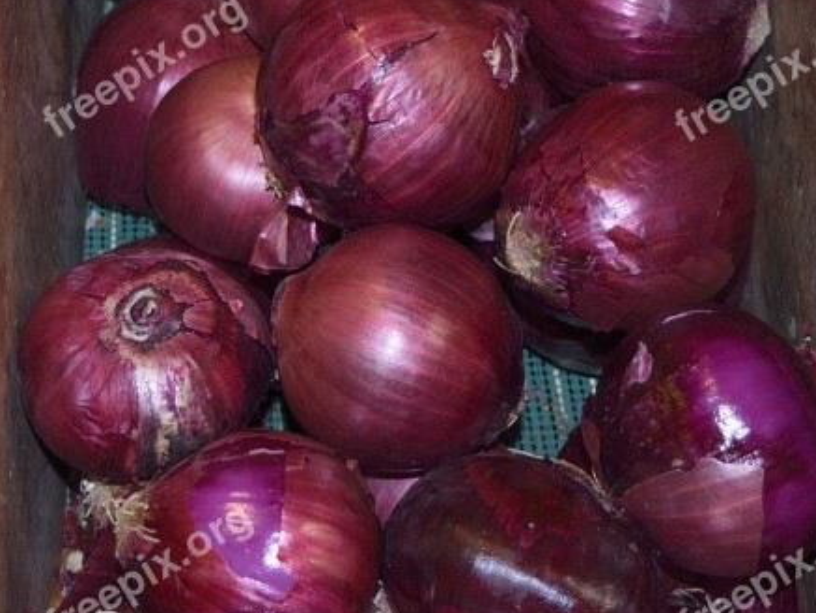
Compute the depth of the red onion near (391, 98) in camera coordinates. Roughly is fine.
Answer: 669 mm
